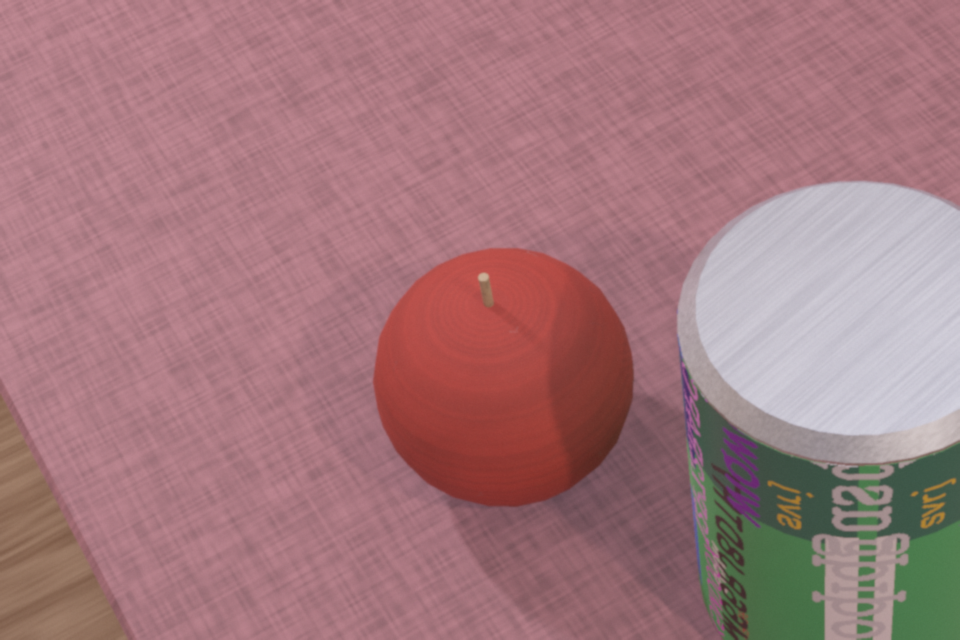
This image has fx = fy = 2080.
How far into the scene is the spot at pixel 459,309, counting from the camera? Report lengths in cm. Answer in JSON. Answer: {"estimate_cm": 50.5}
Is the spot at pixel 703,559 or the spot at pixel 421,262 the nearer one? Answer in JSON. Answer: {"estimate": "spot at pixel 703,559"}
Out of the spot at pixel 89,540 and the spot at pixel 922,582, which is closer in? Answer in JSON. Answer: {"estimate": "spot at pixel 922,582"}
